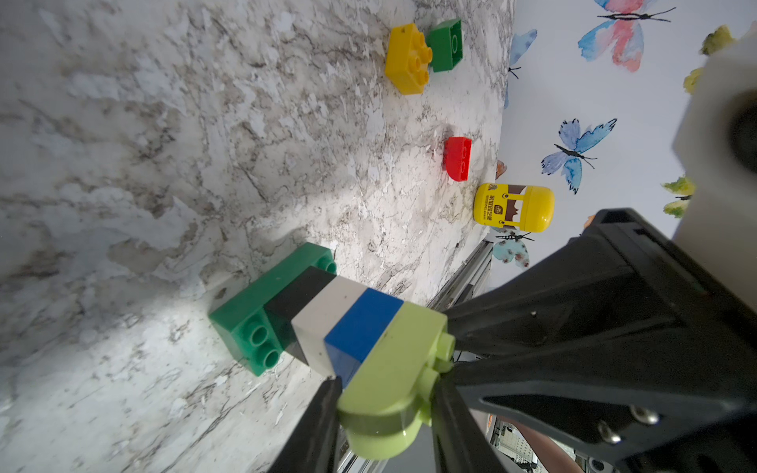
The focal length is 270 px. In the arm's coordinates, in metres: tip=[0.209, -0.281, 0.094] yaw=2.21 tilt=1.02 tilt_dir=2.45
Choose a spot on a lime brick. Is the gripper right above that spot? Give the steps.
Lime brick: at (393, 368)
Where the gripper would land: (312, 355)
Offset right in the image ≈ -0.003 m
Offset up in the image ≈ 0.015 m (as if seen from straight overhead; perspective puts the point's pixel below the landing spot)
Image right, in the arm's axes = (cos(yaw), sin(yaw)) = (cos(2.21), sin(2.21)) = (-0.597, 0.803)
Image up, in the arm's axes = (-sin(yaw), cos(yaw)) = (-0.803, -0.597)
Move = offset right × image right + offset up × image up = -0.003 × (-0.597, 0.803) + 0.015 × (-0.803, -0.597) = (-0.010, -0.011) m
Target = tip + move = (0.209, -0.281) + (-0.010, -0.011) = (0.199, -0.292) m
Length of the move = √((-0.010)² + (-0.011)²) = 0.015 m
Lined up (within 0.02 m)? 0.015 < 0.02, so yes
